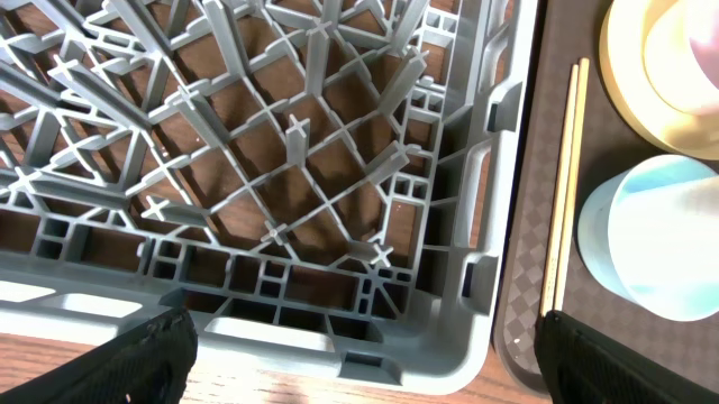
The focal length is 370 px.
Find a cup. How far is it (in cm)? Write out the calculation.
Pixel: (647, 229)
Edges: (648, 159), (648, 309)
Size in the image = 309 - 159 = 150 px
Actual size ≈ 10.6 cm
Distance = focal length · actual size / size in the image = 370 · 10.6 / 150 = 26.1 cm
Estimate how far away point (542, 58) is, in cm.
30.7
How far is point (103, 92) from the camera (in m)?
0.19
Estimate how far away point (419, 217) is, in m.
0.27
